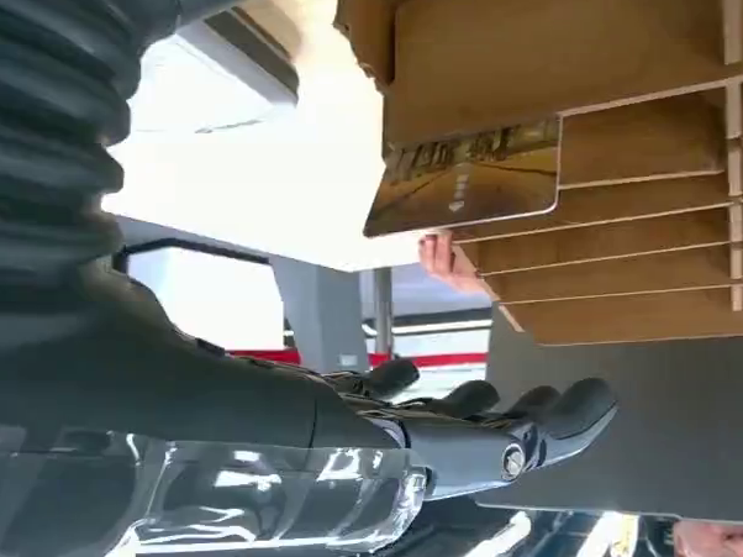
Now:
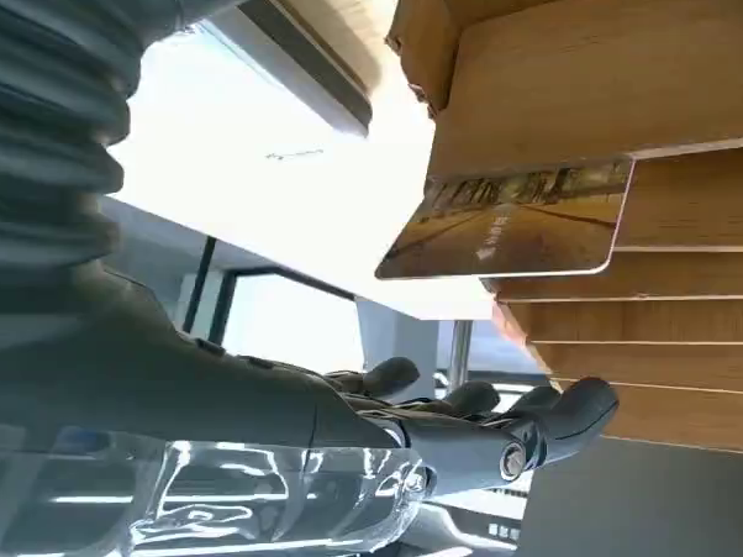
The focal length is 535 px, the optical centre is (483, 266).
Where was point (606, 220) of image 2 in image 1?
[549, 169]
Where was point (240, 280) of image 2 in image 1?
[134, 257]
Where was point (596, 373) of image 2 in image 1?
[537, 293]
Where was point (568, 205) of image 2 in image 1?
[515, 160]
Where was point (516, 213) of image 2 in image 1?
[473, 170]
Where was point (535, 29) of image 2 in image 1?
[462, 5]
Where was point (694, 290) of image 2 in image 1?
[612, 215]
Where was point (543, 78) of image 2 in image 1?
[476, 51]
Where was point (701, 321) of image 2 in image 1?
[619, 239]
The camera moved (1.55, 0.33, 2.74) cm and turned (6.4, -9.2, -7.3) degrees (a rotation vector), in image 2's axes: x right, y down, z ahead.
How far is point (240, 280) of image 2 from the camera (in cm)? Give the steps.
Same point in image 1: (134, 257)
Lens distortion: small
Corrected for the turn = (134, 257) rotated by (-6.4, 9.2, 7.3) degrees = (245, 280)
Parallax in x = 245 - 240 = 5 px, too small to triangulate
Depth by eye: about 350.5 cm
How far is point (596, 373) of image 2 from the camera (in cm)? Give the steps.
Same point in image 1: (537, 293)
Lens distortion: small
Corrected for the turn = (537, 293) rotated by (-6.4, 9.2, 7.3) degrees = (619, 368)
Parallax in x = 619 - 596 = 23 px
Pixels from centre = 619 - 483 = 136 px
Depth = (focal length * move right - pixels from centre * move ahead) / parallax = (535 * 1.55 - 136 * 2.74) / 23 = (829.25 - 372.64) / 23 = 456.61 / 23 = 19.9 cm
